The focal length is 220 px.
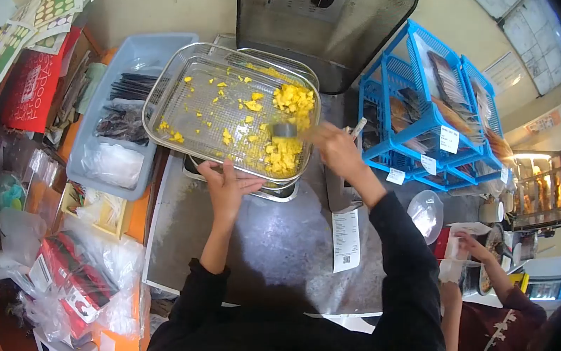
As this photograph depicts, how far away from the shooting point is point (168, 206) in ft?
1.614

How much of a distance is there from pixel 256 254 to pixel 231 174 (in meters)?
0.239

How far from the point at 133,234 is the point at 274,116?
1.593 ft

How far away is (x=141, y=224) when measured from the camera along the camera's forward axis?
18.80 inches

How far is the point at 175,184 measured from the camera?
1.666ft

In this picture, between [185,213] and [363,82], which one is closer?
[185,213]

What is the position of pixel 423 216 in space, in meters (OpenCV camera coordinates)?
(0.460, 0.129, 0.577)

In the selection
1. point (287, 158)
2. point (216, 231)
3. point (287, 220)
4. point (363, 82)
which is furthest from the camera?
point (363, 82)

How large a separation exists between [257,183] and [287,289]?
0.292 m

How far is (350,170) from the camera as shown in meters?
0.378

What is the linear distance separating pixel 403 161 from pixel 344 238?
0.304 meters

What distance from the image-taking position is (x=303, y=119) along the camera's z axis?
0.519 m

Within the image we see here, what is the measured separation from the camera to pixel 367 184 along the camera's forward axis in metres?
0.376

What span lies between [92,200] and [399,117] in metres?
0.827

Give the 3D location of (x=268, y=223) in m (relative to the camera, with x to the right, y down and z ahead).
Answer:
(-0.030, 0.119, 0.531)

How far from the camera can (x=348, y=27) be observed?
528 mm

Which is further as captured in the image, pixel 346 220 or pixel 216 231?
pixel 346 220

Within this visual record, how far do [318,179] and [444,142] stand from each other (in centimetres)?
34.7

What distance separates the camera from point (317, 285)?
0.519m

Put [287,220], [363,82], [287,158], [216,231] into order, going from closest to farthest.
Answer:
1. [216,231]
2. [287,158]
3. [287,220]
4. [363,82]

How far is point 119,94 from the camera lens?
475mm

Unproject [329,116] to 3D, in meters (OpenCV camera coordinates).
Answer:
(0.148, -0.172, 0.615)
